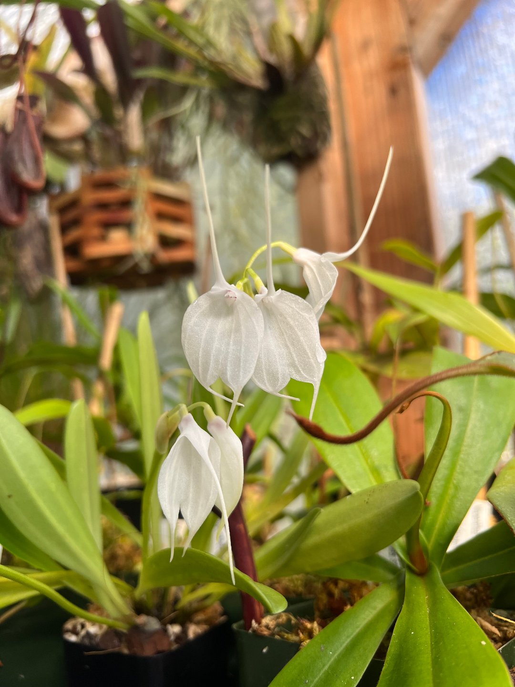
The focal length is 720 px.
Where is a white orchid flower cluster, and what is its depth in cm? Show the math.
Location: (243, 358)
Edges: (171, 554), (391, 151)
Size in pixels = √((391 − 171)² + (554 − 151)²) = 459 px
Real size ≈ 18.7 cm
Distance from the camera = focal length × real size ÷ size in pixels = 720 × 18.7 ÷ 459 = 29.3 cm
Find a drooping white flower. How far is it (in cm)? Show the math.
Location: (222, 329)
Edges: (198, 137), (229, 421)
Size in pixels = √((229 − 198)² + (421 − 137)²) = 286 px
Real size ≈ 11.2 cm
Distance from the camera = focal length × real size ÷ size in pixels = 720 × 11.2 ÷ 286 = 28.2 cm
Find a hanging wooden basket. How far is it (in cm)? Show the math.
Location: (126, 228)
Edges: (56, 220), (193, 234)
Size in pixels = √((193 − 56)² + (234 − 220)²) = 138 px
Real size ≈ 15.8 cm
Distance from the camera = focal length × real size ÷ size in pixels = 720 × 15.8 ÷ 138 = 82.4 cm
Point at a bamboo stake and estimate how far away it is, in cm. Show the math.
Location: (64, 284)
Edges: (51, 213), (79, 398)
Size in pixels = √((79 − 51)² + (398 − 213)²) = 187 px
Real size ≈ 21.3 cm
Distance from the camera = focal length × real size ÷ size in pixels = 720 × 21.3 ÷ 187 = 82.0 cm
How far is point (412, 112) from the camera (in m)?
0.847
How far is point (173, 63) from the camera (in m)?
0.884
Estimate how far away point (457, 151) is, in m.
0.886
